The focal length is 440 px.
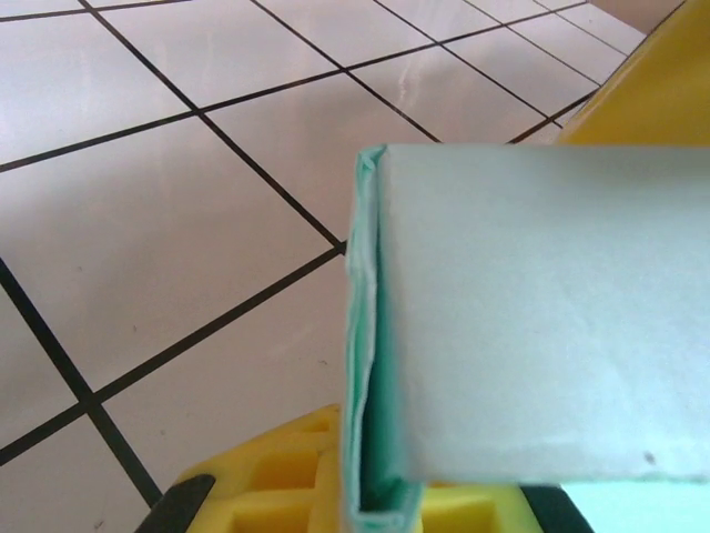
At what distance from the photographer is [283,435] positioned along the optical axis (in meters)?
0.077

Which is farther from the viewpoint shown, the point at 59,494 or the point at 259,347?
the point at 259,347

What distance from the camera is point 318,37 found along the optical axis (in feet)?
0.926

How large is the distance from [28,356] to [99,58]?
0.525 feet

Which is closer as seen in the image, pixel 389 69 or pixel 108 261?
pixel 108 261

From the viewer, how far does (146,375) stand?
12.9 centimetres

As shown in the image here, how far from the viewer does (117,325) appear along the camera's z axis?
0.446 ft

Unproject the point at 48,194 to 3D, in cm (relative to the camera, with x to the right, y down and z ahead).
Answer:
(-11.1, -2.7, 15.9)

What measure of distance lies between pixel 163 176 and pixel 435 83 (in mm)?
186

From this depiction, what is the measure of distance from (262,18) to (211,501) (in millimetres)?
295

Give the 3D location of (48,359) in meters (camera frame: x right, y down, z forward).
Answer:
(-0.088, 0.026, 0.125)

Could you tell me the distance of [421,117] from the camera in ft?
0.832

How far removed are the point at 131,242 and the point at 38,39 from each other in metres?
0.137

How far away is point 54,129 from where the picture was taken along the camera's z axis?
0.179 metres

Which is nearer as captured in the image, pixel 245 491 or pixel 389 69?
pixel 245 491

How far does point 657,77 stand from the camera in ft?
0.280

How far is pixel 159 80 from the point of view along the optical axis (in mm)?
215
